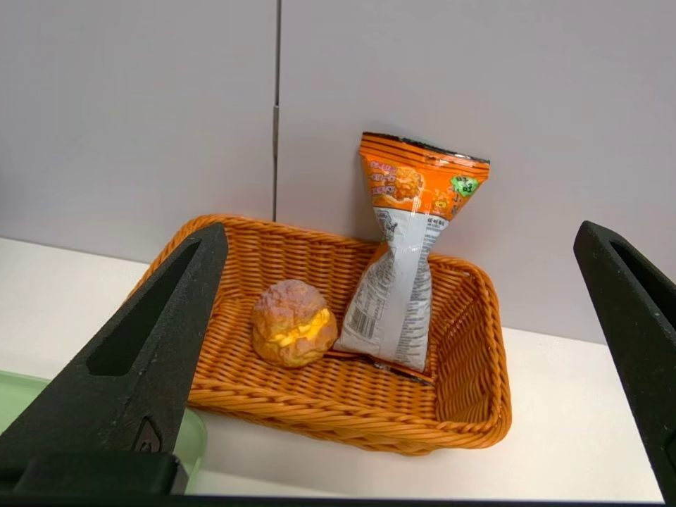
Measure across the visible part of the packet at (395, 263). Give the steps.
Physical size ≈ 18.6 cm
Opposite edges: (371, 355), (427, 145)
Apparent size = √((427 - 371)² + (355 - 145)²) = 217 px
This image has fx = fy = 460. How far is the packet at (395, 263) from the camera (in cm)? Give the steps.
Distance from the camera = focal length · physical size / apparent size = 460 · 18.6 / 217 = 39.4 cm
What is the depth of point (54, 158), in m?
0.435
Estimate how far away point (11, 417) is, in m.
0.352
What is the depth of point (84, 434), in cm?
6.1
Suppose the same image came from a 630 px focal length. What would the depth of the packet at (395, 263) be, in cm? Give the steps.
Distance from the camera = focal length · physical size / apparent size = 630 · 18.6 / 217 = 54.0 cm
